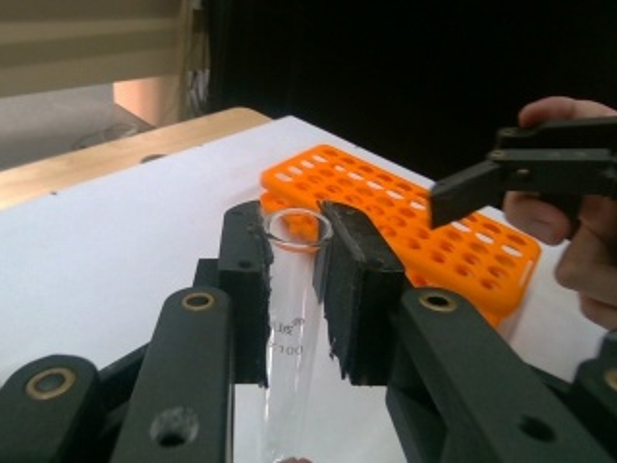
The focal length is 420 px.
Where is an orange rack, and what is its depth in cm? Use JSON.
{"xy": [475, 257], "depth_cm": 34.8}
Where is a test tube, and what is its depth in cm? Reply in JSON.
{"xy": [297, 228], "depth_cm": 9.9}
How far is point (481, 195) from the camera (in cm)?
20.8
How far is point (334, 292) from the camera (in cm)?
9.2
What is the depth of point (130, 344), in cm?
29.2
